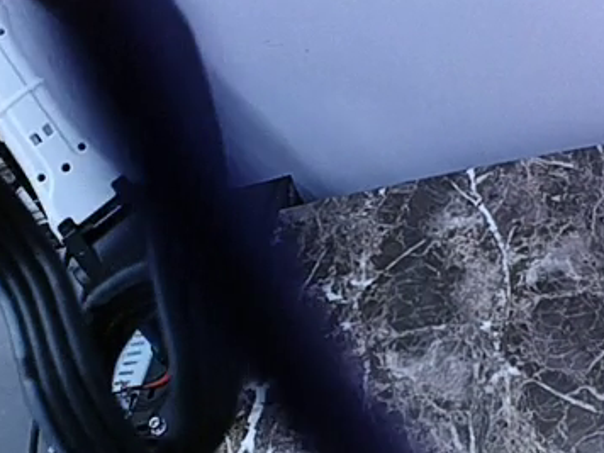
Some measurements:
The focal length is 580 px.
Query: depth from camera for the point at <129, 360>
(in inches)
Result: 19.2 in
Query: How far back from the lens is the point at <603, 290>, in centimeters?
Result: 35.3 cm
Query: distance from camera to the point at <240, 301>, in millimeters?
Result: 497 mm
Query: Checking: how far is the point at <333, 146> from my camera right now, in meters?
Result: 0.580 m
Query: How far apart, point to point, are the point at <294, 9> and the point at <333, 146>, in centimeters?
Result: 14.8 cm
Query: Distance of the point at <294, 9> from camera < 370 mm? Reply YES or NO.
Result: NO
